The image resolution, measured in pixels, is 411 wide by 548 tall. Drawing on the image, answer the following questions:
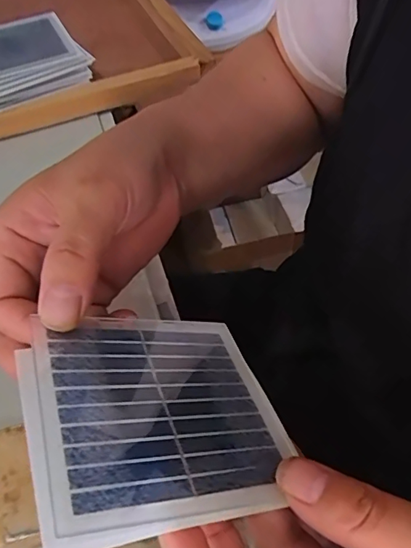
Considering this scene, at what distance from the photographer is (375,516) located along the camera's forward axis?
0.150 metres

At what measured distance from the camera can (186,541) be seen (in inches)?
5.77

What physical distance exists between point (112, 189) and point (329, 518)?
15.0cm

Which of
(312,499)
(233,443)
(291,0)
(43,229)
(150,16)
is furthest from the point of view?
(150,16)

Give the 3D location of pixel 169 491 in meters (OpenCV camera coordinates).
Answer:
(-0.012, 0.069, 0.155)

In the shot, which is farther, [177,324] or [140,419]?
[177,324]

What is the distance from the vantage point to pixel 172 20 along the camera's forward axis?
0.540m

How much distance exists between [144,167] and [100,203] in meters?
0.036

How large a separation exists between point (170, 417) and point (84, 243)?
7.6cm

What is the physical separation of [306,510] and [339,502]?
0.011m

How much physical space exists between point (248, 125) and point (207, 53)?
0.697 ft

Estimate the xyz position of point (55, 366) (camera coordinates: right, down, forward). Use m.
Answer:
(-0.054, 0.034, 0.180)

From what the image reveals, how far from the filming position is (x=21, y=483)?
209mm

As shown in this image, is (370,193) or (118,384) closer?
(118,384)

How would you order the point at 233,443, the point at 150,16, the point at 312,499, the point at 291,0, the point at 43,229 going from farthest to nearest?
the point at 150,16 > the point at 291,0 > the point at 43,229 > the point at 233,443 > the point at 312,499

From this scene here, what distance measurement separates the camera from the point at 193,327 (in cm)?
22.8

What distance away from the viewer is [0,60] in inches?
17.86

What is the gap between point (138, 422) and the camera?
173 mm

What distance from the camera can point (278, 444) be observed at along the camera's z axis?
188 mm

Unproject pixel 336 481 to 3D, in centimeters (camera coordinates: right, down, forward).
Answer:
(4.4, 6.9, 16.2)

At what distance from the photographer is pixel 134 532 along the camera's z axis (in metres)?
0.142

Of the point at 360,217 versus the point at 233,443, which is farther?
the point at 360,217

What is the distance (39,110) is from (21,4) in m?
0.270
